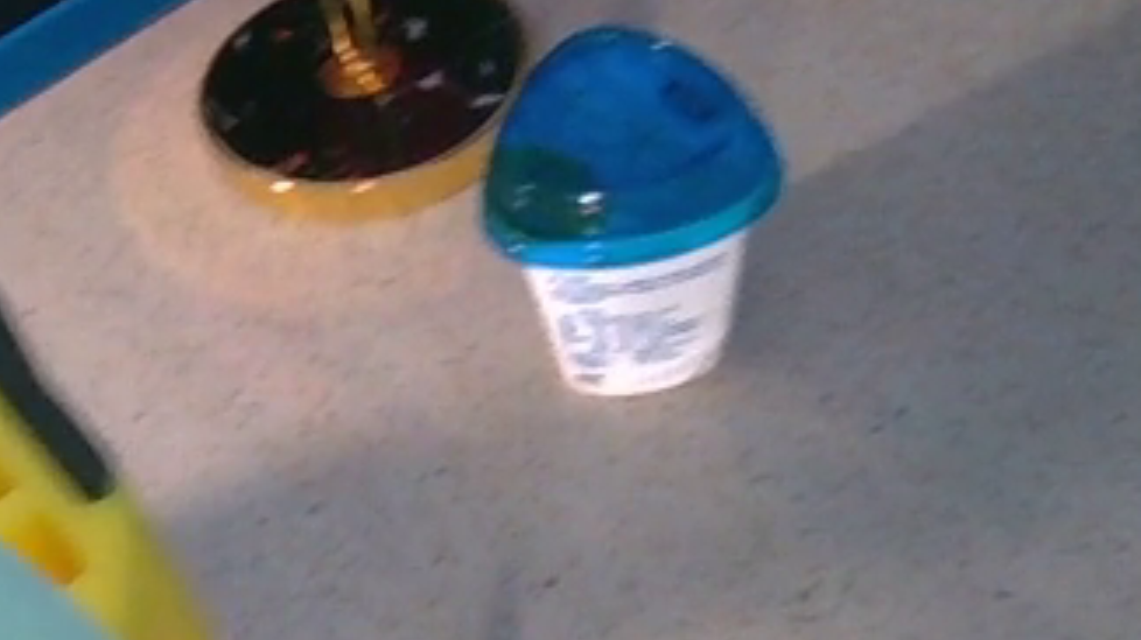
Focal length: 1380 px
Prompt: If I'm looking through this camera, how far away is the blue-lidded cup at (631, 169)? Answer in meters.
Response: 0.442 meters or so.

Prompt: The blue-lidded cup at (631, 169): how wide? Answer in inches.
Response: Somewhere near 3.5 inches.

